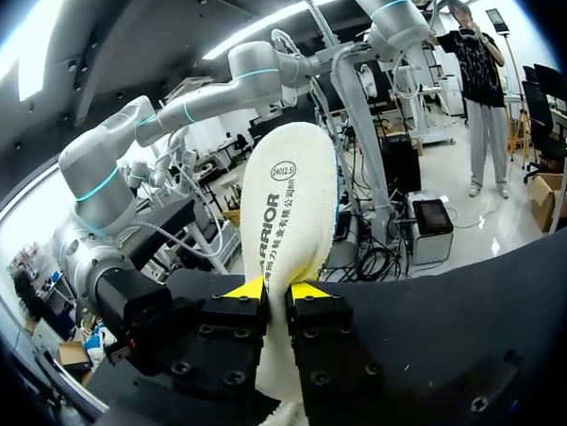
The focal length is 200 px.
Is the insole at (286, 212) in front of the surface at (430, 108), as seen from the camera? Answer in JSON.
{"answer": true}
Is the surface at (239, 264) or is the surface at (230, 165) the farther one from the camera? Answer in JSON.
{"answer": "surface at (230, 165)"}
If you measured straight from the surface at (151, 194) to the insole at (286, 212) with a ruler, what would you get (m)? Answer in JSON.
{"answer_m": 4.11}
Give me the range from the camera to the surface at (227, 246). Answer in m. Answer in JSON.
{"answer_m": 1.81}
Estimate the camera's range to the surface at (370, 81). Answer in m. Answer in JSON.
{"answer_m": 0.70}
What's the camera's distance to the surface at (274, 345) (m)? Answer in JSON.
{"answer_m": 0.10}
